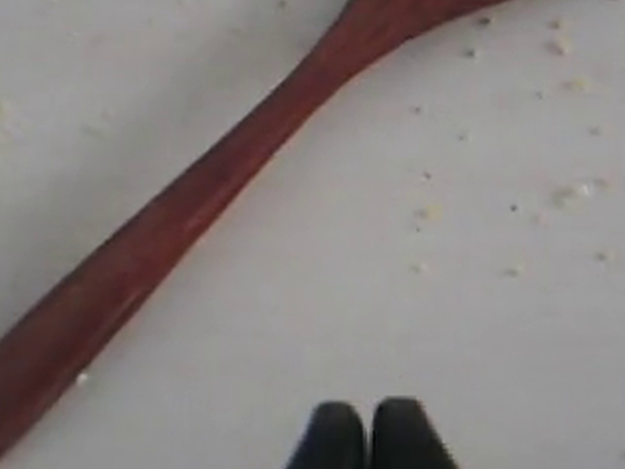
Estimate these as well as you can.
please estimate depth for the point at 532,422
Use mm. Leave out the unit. 182
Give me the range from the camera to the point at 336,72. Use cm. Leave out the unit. 18.1
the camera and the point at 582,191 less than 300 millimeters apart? yes
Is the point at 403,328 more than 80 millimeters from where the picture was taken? yes
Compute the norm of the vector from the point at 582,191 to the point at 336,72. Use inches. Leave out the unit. 2.1
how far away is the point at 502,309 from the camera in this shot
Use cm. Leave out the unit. 18.5
